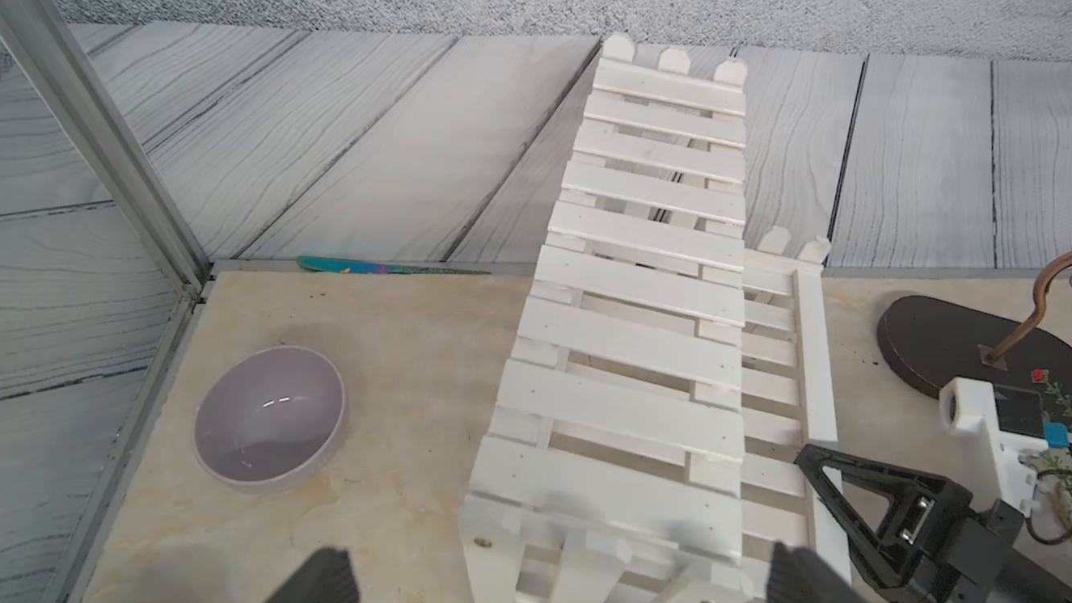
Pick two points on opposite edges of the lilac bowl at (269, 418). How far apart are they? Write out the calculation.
Physical size ≈ 10.2 cm
Opposite edges: (230, 368), (310, 465)
Size in pixels = sqrt((310 - 230)^2 + (465 - 368)^2) = 126 px
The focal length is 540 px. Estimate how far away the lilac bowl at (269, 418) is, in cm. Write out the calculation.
Distance = focal length * physical size / size in pixels = 540 * 10.2 / 126 = 43.7 cm
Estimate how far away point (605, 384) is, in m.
0.230
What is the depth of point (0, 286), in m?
0.400
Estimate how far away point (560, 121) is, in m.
0.506
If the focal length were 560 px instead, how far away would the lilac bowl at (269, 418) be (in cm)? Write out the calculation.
Distance = focal length * physical size / size in pixels = 560 * 10.2 / 126 = 45.3 cm
